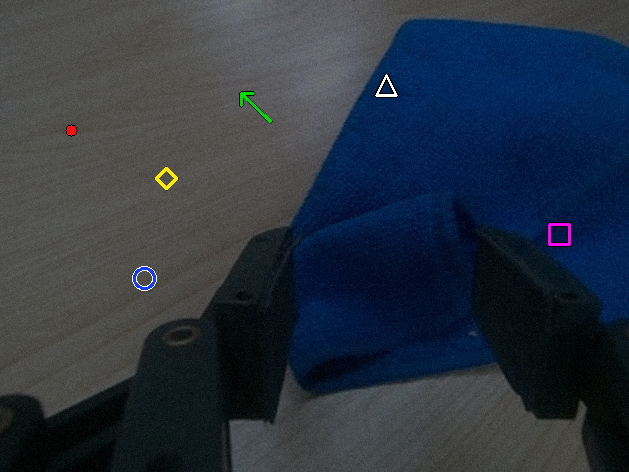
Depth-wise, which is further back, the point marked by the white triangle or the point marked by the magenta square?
the point marked by the white triangle

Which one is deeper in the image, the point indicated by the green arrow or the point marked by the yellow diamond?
the point indicated by the green arrow

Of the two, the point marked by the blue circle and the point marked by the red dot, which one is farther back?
the point marked by the red dot

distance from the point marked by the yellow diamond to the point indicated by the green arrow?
roughly 0.063 metres

